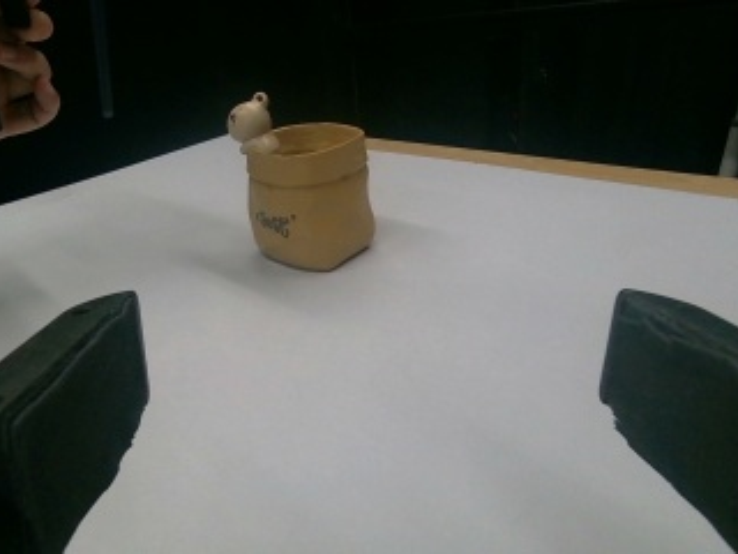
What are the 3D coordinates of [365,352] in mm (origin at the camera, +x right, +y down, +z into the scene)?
(-2, 36, 246)

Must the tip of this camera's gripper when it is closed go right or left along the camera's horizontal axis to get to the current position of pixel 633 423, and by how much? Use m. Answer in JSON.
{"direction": "right", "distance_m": 0.044}

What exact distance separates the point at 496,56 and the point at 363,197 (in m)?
0.957

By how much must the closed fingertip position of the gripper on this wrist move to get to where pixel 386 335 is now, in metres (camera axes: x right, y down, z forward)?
(0.009, 0.023, 0.143)

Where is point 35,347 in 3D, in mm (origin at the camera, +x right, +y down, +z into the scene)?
(-47, 10, 66)

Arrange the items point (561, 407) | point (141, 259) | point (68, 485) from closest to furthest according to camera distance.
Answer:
point (68, 485) → point (561, 407) → point (141, 259)

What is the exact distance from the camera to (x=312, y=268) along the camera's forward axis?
12.59 inches

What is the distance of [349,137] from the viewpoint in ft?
1.071

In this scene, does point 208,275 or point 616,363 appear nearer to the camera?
point 616,363

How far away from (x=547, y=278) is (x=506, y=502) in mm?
155

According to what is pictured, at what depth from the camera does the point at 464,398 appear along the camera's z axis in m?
0.213

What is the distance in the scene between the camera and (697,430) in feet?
0.240

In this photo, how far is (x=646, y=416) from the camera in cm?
8.2

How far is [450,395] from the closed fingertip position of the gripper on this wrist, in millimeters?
116

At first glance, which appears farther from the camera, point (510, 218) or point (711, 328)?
point (510, 218)

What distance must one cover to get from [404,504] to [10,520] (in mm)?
136

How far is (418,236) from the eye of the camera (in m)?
0.354

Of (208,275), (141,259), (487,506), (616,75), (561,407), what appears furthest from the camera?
(616,75)

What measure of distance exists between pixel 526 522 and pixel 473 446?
0.033 m

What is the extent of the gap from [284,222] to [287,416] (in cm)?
13.5

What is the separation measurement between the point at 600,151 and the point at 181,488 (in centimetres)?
127.1

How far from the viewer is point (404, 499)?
17.2 centimetres

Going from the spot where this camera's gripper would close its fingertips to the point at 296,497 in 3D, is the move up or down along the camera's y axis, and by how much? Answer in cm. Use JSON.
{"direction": "down", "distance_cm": 7.1}

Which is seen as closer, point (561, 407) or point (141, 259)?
point (561, 407)

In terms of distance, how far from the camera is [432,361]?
0.235 metres

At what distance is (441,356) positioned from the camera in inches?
9.38

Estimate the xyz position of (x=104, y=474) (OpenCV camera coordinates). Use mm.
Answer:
(-40, 30, 72)
